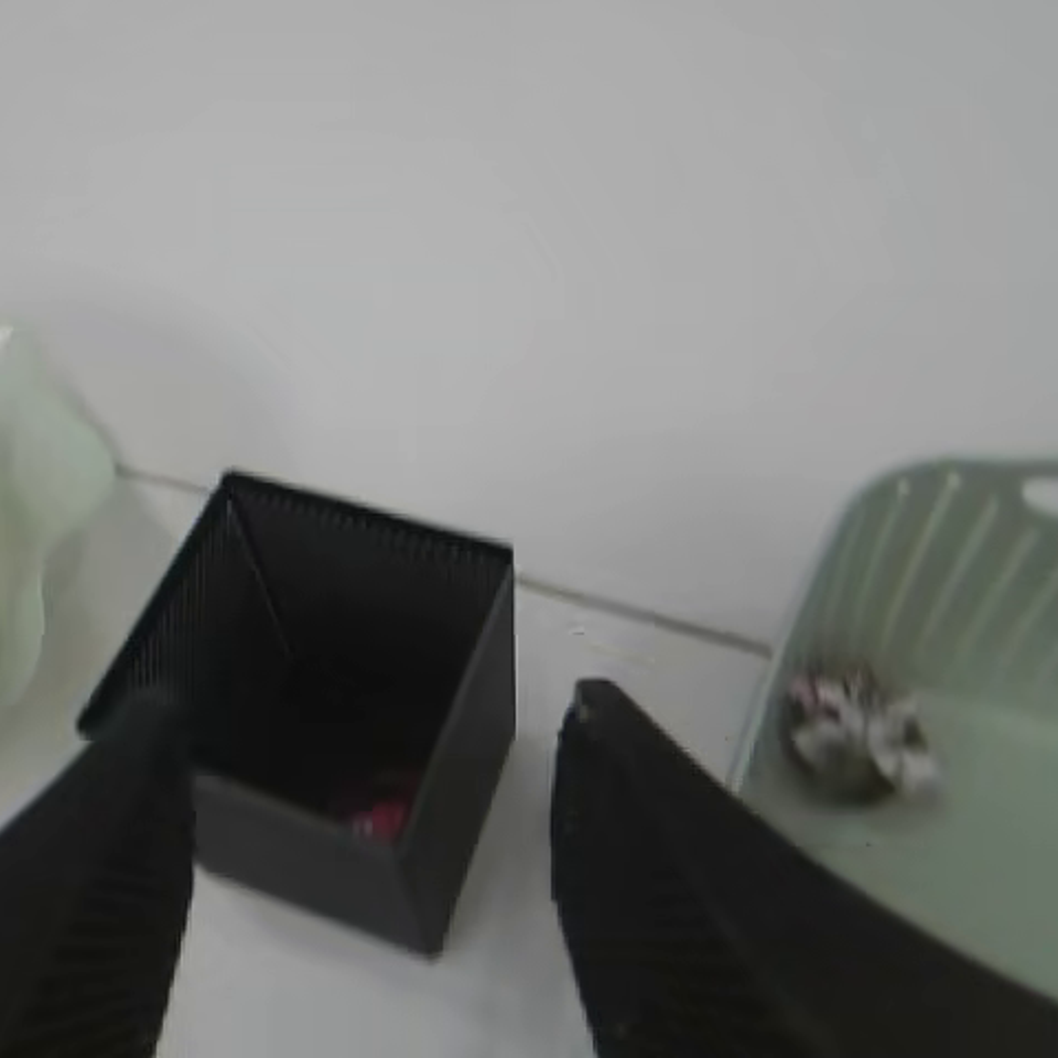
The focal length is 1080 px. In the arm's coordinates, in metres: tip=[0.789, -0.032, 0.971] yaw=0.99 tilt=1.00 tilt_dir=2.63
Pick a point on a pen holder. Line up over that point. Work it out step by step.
Pen holder: pixel (448, 750)
Going straight down, the gripper lands at: (432, 979)
Error right in the image ≈ 0.008 m
Error up in the image ≈ 0.028 m
Image right, in the arm's axes = (cos(yaw), sin(yaw)) = (cos(0.99), sin(0.99)) = (0.549, 0.836)
Image up, in the arm's axes = (-sin(yaw), cos(yaw)) = (-0.836, 0.549)
Move = error right × image right + error up × image up = 0.008 × (0.549, 0.836) + 0.028 × (-0.836, 0.549) = (-0.019, 0.022) m
Goal = tip + move = (0.789, -0.032) + (-0.019, 0.022) = (0.770, -0.010) m
Distance to move = √((-0.019)² + 0.022²) = 0.029 m
Already lined up (within 0.02 m)? 0.029 ≥ 0.02, so no
